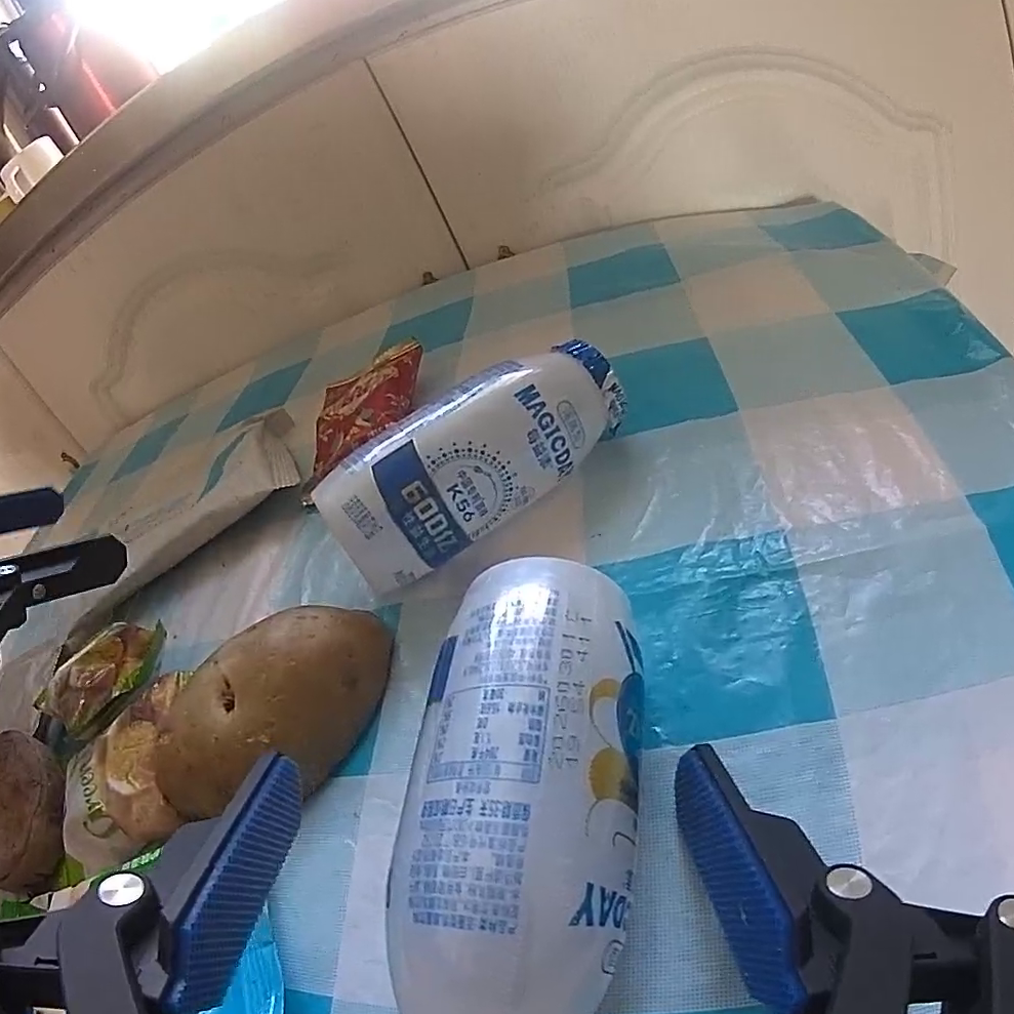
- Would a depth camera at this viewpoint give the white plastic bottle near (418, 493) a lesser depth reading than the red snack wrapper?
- yes
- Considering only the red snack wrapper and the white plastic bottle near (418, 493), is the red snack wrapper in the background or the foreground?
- the background
